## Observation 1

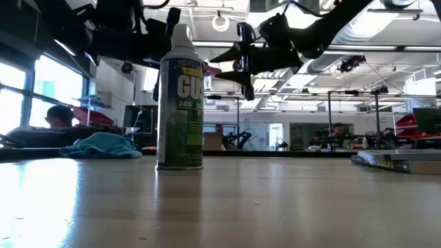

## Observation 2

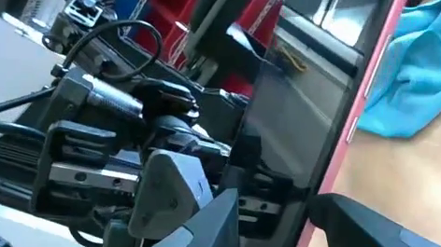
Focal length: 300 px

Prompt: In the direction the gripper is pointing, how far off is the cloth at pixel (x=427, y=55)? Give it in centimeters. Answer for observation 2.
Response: 26.1 centimetres.

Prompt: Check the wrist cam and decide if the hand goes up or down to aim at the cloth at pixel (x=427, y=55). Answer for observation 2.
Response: Up.

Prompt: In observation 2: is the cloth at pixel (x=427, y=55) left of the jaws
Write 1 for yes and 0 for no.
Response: 0

